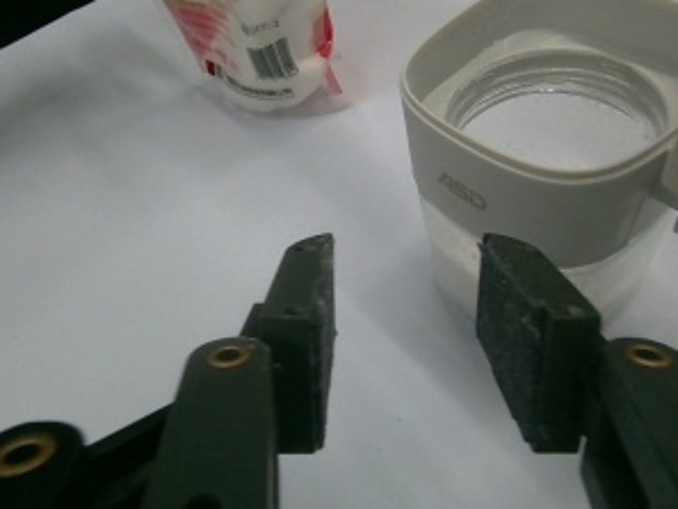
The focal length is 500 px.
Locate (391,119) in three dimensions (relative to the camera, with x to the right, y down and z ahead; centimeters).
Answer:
(3.1, -7.8, 28.4)

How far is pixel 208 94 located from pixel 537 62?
0.808ft

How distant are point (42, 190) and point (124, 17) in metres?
0.204

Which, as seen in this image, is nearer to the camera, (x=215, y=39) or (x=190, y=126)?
(x=215, y=39)

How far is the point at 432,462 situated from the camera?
174 mm

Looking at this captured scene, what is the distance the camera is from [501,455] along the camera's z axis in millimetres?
169

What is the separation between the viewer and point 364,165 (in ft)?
0.878

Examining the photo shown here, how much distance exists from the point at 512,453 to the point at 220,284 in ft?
0.497

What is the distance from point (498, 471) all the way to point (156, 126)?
0.292 meters

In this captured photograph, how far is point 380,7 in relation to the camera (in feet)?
1.167

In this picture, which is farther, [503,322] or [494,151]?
[494,151]

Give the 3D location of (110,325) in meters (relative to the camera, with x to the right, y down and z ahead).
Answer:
(-0.112, 0.035, 0.250)

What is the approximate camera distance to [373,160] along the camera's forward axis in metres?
0.268

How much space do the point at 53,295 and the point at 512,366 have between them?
0.854 feet

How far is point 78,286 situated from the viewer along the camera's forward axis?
0.272m

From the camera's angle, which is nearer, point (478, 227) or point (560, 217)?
point (560, 217)

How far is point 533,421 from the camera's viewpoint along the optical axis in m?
0.078

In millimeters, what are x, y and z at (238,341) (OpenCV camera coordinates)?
(-15, 13, 75)

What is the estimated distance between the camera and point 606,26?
0.143m

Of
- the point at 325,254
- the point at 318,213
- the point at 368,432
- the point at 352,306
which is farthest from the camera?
the point at 318,213

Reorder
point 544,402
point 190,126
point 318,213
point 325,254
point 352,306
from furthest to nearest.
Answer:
1. point 190,126
2. point 318,213
3. point 352,306
4. point 325,254
5. point 544,402

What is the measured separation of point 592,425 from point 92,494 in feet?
0.223

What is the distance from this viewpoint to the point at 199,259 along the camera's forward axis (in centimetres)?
26.0
